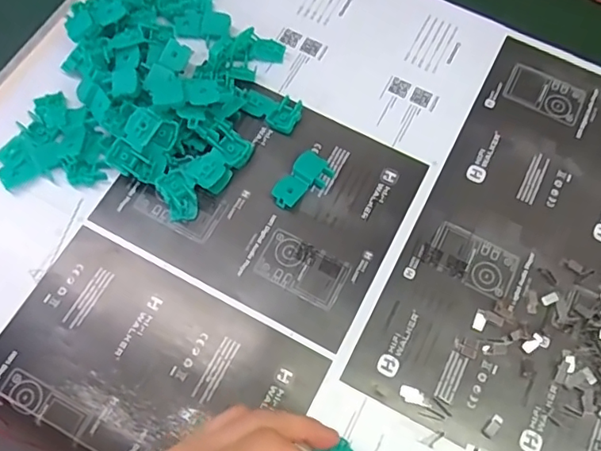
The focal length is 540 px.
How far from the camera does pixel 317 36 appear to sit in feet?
1.360

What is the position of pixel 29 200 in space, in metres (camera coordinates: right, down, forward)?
(-0.228, -0.021, 0.458)

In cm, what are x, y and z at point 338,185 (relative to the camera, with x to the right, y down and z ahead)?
(2.6, -2.7, 36.9)

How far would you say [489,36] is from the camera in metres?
0.417

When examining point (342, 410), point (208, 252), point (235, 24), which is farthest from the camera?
point (235, 24)

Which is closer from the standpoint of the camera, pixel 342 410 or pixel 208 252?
pixel 342 410

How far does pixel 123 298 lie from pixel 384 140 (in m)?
0.204

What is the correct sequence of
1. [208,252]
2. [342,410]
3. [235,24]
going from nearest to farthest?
[342,410]
[208,252]
[235,24]

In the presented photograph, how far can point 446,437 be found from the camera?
1.031ft

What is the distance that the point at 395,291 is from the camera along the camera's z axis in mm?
344

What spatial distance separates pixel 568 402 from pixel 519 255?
0.093 meters

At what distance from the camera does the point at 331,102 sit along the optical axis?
39.2 centimetres

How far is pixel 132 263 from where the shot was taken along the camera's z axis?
0.345 meters

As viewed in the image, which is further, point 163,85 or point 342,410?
point 163,85

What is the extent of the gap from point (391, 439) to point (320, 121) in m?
0.214

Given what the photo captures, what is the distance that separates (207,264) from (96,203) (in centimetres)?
8.7

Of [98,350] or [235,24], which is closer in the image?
[98,350]

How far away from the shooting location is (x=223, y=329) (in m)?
0.332

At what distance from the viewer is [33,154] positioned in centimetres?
36.3

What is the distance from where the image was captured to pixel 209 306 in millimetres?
336

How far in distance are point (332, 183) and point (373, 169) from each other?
1.21 inches

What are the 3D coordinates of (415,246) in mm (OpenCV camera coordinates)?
(75, 14, 355)

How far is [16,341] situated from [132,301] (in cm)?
7.0
